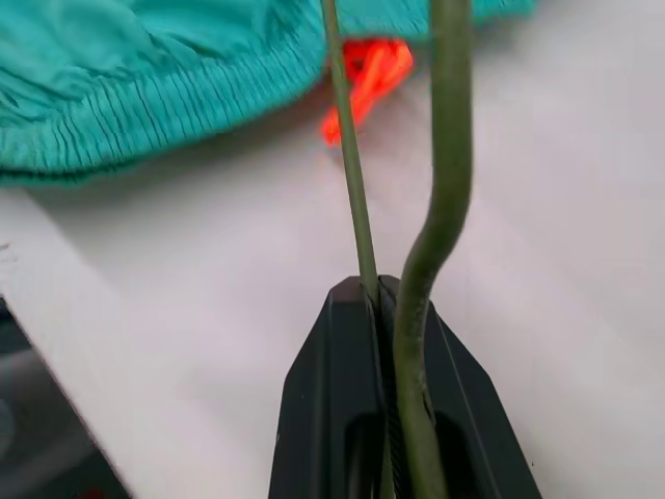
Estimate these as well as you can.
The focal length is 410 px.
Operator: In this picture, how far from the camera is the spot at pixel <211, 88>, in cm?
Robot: around 12.9 cm
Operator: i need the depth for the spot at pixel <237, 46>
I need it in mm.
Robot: around 133 mm
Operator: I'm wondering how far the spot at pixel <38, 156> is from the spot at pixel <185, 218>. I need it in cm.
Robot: around 4.6 cm
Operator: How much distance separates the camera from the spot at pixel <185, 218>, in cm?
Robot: around 13.5 cm
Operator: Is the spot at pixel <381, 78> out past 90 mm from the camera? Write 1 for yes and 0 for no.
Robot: 1
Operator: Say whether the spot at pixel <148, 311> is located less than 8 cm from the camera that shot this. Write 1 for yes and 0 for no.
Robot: 0
